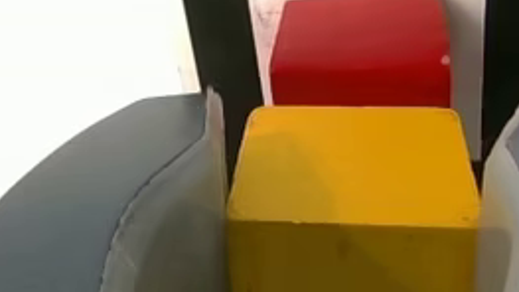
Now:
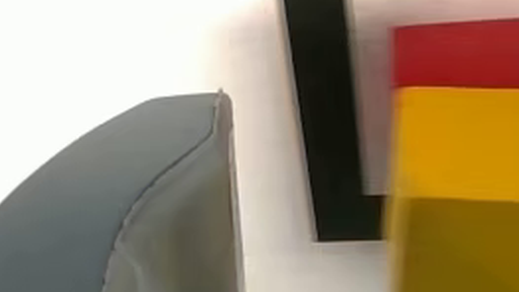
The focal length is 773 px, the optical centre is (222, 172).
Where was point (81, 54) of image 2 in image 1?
out of view
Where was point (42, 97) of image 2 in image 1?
out of view
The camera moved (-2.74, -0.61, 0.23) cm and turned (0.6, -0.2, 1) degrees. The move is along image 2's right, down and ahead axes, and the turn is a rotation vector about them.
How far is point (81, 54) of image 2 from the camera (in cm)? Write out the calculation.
In image 1: out of view, so can't triangulate
Estimated depth ≈ 22.5 cm
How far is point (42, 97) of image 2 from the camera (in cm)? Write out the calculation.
In image 1: out of view, so can't triangulate
Estimated depth ≈ 23.6 cm
